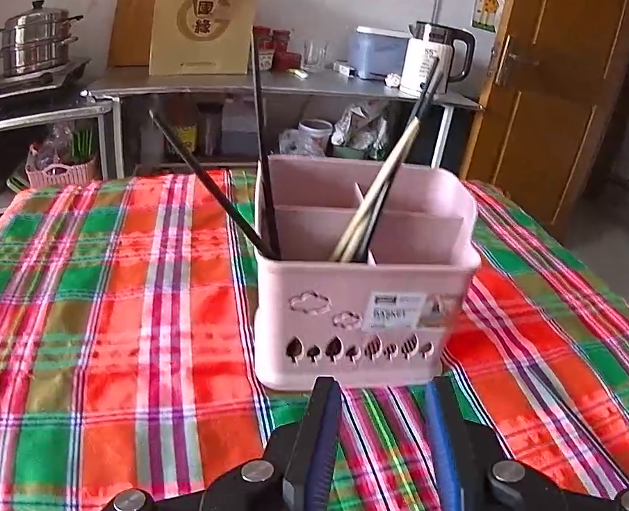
(1) Check whether the distance from the camera to the surface at (501, 260) exceeds 20cm.
Options: Yes | No
Solution: Yes
(2) So how far away from us is the surface at (135, 70) in this picture?
Options: 242cm | 122cm
Solution: 122cm
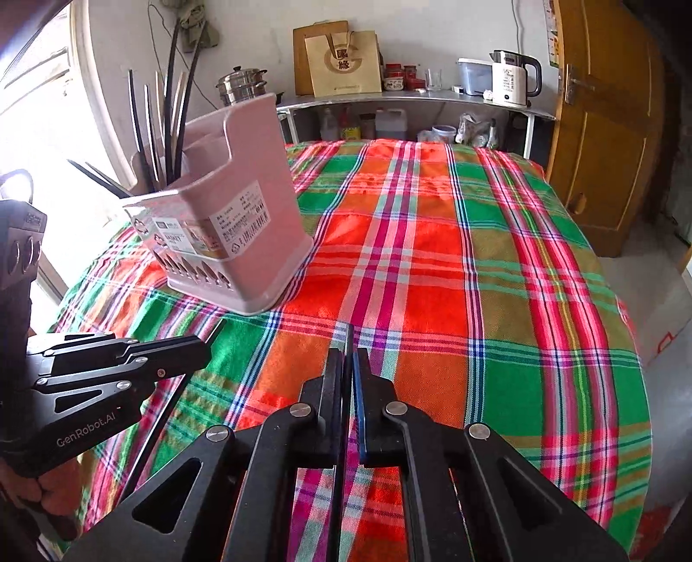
(3) Check whether the distance from the camera to the surface at (481, 326) exceeds 7cm.
Options: No | Yes
Solution: Yes
(4) So how far away from us is the surface at (407, 360) in this picture?
Options: 15cm | 8cm
Solution: 15cm
